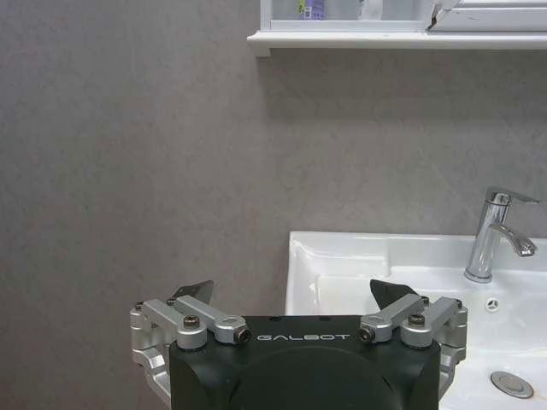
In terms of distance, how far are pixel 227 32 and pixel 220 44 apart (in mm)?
26

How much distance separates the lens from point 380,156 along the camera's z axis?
71.0 cm

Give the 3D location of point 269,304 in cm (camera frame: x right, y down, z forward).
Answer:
(-1.2, 23.3, 82.4)

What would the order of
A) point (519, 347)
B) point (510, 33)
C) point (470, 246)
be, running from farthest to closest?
point (470, 246) → point (519, 347) → point (510, 33)

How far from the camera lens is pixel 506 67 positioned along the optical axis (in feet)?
2.130

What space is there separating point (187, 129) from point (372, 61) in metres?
0.402

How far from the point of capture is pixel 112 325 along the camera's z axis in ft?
2.852

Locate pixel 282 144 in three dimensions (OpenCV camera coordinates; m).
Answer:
(0.017, -0.137, 0.715)

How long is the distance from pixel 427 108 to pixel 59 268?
3.053 ft

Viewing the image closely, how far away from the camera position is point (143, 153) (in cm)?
74.0

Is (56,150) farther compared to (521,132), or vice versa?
(56,150)

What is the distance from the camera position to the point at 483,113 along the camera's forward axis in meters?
0.674

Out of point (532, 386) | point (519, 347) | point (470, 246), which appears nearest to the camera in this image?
point (532, 386)

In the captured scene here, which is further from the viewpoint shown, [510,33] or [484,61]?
[484,61]

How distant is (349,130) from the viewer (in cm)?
69.9

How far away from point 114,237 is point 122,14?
1.581ft

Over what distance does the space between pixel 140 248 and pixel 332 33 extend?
619mm

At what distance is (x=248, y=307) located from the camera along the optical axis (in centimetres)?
82.9

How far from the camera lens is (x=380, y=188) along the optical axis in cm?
72.8

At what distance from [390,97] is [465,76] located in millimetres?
149

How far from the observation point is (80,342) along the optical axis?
891 millimetres

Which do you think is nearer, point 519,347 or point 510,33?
point 510,33

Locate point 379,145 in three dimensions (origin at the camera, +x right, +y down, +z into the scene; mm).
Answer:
(219, -134, 704)
